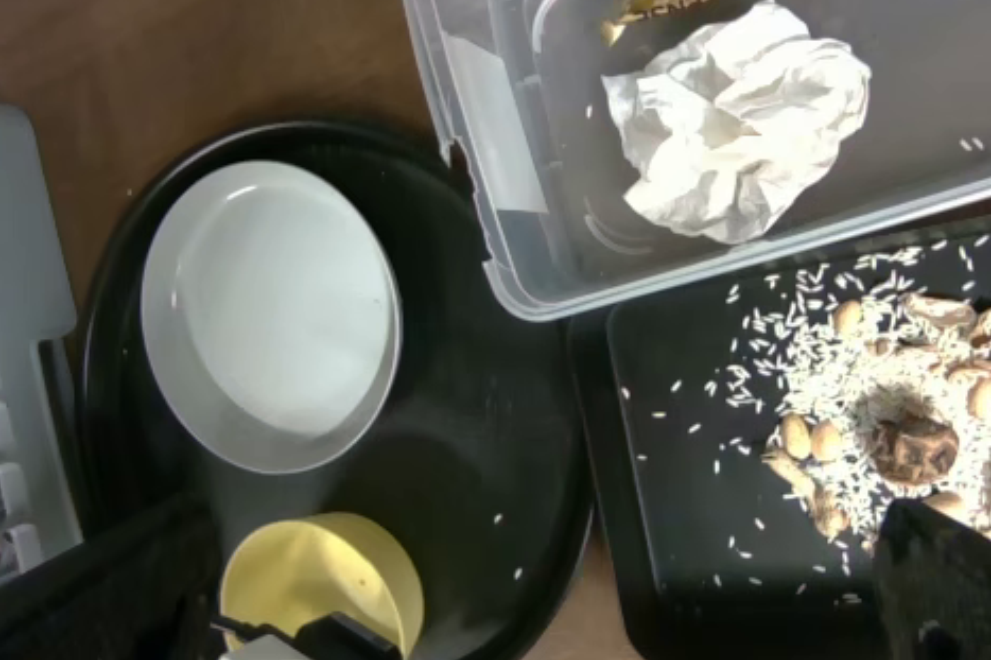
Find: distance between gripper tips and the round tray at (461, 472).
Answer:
12.3 inches from the fingertips.
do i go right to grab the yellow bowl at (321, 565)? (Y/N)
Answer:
N
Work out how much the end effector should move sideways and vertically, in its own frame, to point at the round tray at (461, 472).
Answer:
Move 1.9 inches left and 7.6 inches down.
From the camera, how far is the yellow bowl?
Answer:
I'd estimate 16.2 inches.
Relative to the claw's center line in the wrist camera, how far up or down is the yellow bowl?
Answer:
Around 10.1 inches down, I think.
